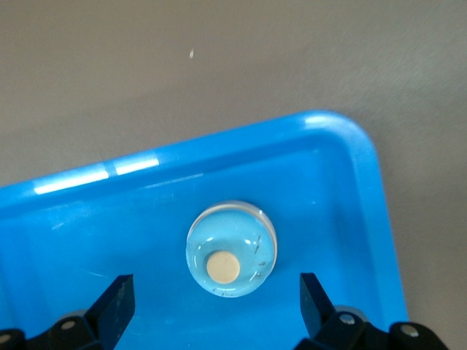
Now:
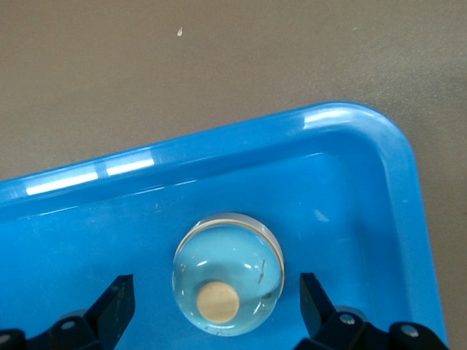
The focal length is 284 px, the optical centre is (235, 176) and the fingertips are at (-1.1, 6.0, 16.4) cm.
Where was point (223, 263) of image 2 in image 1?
[227, 238]
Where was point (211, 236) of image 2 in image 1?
[217, 218]
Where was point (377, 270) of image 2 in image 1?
[351, 247]
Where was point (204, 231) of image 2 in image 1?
[211, 214]
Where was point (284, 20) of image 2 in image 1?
[276, 43]
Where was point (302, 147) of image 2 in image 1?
[291, 146]
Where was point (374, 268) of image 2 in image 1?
[349, 246]
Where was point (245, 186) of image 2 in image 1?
[245, 178]
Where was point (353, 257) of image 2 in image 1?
[333, 237]
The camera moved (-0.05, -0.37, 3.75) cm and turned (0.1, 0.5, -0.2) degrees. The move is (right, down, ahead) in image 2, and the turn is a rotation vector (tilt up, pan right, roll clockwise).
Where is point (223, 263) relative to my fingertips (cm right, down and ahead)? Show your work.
In image 1: (227, 238)
Lens distortion: small
Without the rotation = (227, 238) rotated by (-0.1, -0.5, 0.2) degrees = (224, 239)
Parallax in y = 239 - 263 = -24 px
Pixels from centre = 239 - 176 = 63 px
Depth = (focal length * move down - pixels from centre * move ahead) / parallax = (284 * (-0.37) - 63 * 3.75) / (-24) = (-105.08 - 236.25) / (-24) = -341.33 / (-24) = 14.2 cm
Right of the camera = (x - centre x) * depth / focal length = (223 - 235) * 14.2 / 284 = -0.6 cm
Down from the camera = (y - centre y) * depth / focal length = (263 - 176) * 14.2 / 284 = 4.3 cm
From the fingertips = (right, down, depth) - fingertips = (-0.6, 4.3, 14.2) - (-1.1, 6.0, 16.4) = (0.5, -1.7, -2.2) cm
Would closing now pinch that exact spot? maybe
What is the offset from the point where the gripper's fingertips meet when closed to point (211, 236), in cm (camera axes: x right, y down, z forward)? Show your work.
In image 1: (217, 218)
Lens distortion: small
Without the rotation = (217, 218) rotated by (-0.1, -0.5, 0.2) degrees = (214, 218)
Parallax in y = 218 - 236 = -18 px
Pixels from centre = 218 - 176 = 42 px
Depth = (focal length * move down - pixels from centre * move ahead) / parallax = (284 * (-0.37) - 42 * 3.75) / (-18) = (-105.08 - 157.5) / (-18) = -262.58 / (-18) = 14.6 cm
Right of the camera = (x - centre x) * depth / focal length = (211 - 235) * 14.6 / 284 = -1.2 cm
Down from the camera = (y - centre y) * depth / focal length = (236 - 176) * 14.6 / 284 = 3.1 cm
From the fingertips = (right, down, depth) - fingertips = (-1.2, 3.1, 14.6) - (-1.1, 6.0, 16.4) = (-0.1, -2.9, -1.8) cm
Would closing now pinch that exact spot? no
